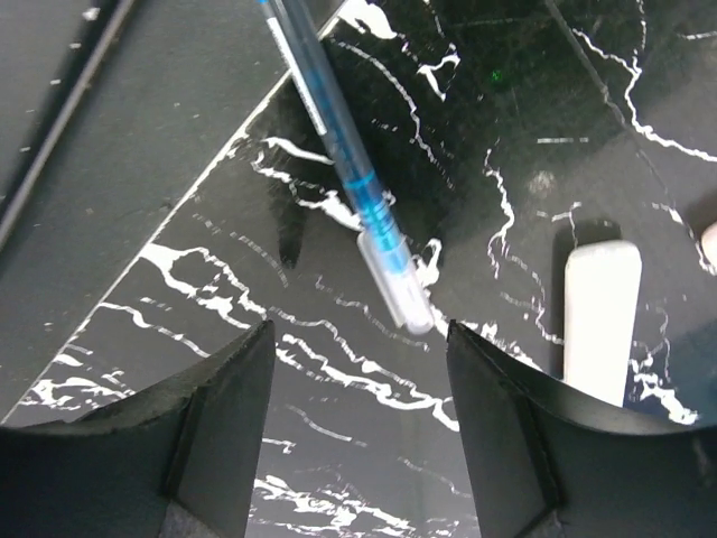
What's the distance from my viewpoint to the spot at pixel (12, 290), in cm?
17.0 centimeters
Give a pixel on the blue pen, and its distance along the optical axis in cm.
(348, 169), 12.7 centimeters
